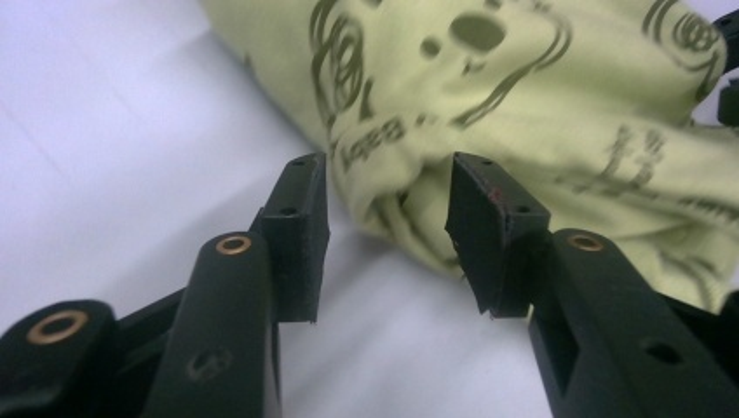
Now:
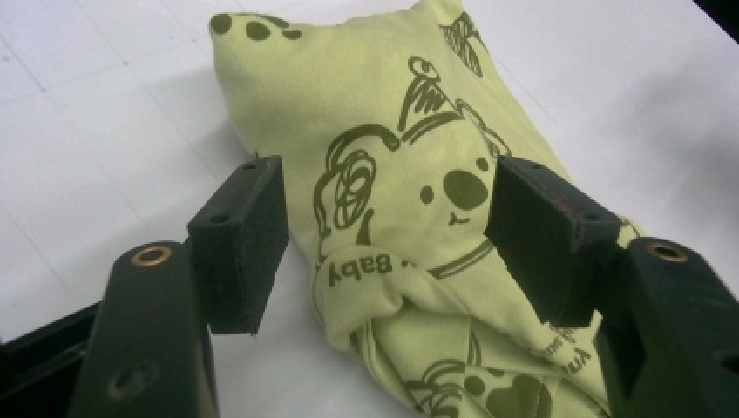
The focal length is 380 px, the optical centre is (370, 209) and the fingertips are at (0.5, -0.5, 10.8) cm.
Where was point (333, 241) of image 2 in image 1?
[340, 124]
